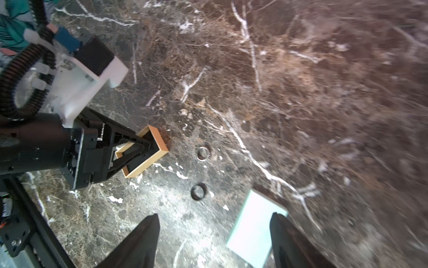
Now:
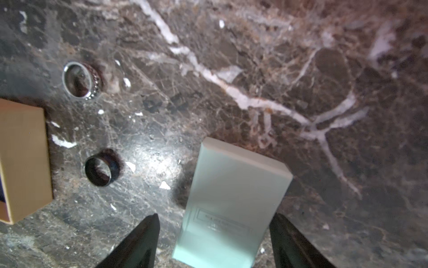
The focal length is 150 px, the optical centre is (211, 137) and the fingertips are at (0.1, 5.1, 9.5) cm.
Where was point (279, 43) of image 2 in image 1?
[284, 158]
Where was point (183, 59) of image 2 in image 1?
[246, 154]
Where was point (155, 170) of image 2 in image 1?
[222, 198]
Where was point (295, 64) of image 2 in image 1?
[291, 166]
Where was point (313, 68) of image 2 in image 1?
[298, 170]
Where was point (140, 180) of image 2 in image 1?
[213, 202]
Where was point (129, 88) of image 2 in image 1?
[221, 160]
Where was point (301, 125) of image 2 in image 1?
[293, 191]
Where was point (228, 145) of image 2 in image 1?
[261, 193]
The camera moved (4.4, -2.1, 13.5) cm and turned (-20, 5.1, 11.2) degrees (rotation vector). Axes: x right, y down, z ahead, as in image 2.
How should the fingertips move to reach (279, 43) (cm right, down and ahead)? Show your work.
Match in image 1: (284, 158)
Lens distortion: small, but non-square pixels can throw off triangulation
Depth ≈ 7.8 cm
Right of the camera ≈ 3.6 cm
Down from the camera ≈ -4.6 cm
From the fingertips = (right, down, depth) − fingertips = (3.6, -4.6, 7.8) − (0.1, 5.1, 9.5) = (3.5, -9.7, -1.7) cm
Between the fingers? no
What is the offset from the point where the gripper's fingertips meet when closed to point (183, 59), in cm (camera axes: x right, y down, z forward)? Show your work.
Match in image 1: (246, 154)
Lens distortion: small
Corrected for the turn = (246, 154) rotated by (20, -5.1, -11.2) degrees = (230, 95)
Disparity in x = 230 − 183 = 47 px
Pixels from centre = 230 − 211 = 19 px
Depth = (focal length × move right − pixels from centre × move ahead) / disparity = (150 × 4.4 − 19 × 13.5) / 47 = (660 − 256.5) / 47 = 403.5 / 47 = 8.6 cm
Right of the camera ≈ -1.6 cm
Down from the camera ≈ -4.2 cm
From the fingertips = (right, down, depth) − fingertips = (-1.6, -4.2, 8.6) − (0.1, 5.1, 9.5) = (-1.7, -9.3, -0.9) cm
Between the fingers? no
